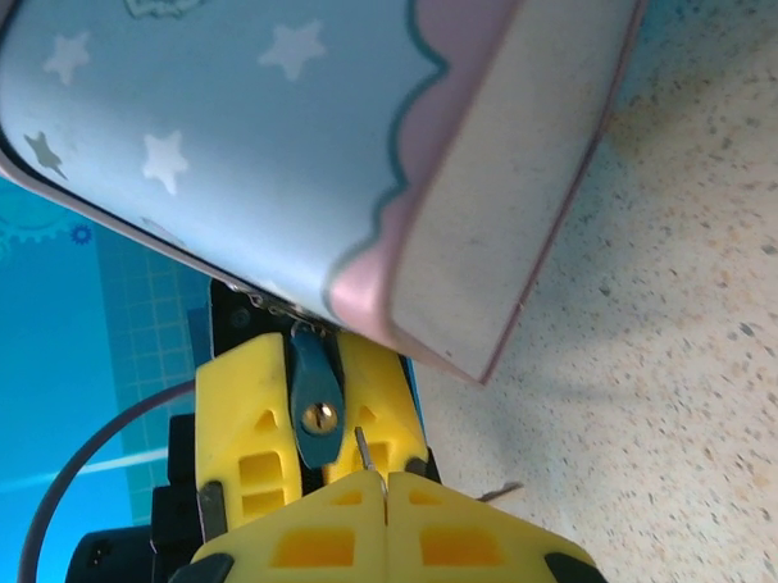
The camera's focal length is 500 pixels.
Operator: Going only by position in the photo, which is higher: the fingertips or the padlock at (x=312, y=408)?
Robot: the padlock at (x=312, y=408)
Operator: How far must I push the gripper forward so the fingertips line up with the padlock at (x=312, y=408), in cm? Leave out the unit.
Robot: 2.1
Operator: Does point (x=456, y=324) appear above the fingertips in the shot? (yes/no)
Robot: yes
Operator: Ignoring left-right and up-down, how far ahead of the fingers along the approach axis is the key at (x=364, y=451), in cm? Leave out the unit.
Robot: 2.8
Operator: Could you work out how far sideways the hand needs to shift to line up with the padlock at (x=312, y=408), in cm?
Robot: left: 1.6
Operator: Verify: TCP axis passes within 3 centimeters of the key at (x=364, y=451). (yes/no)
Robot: yes
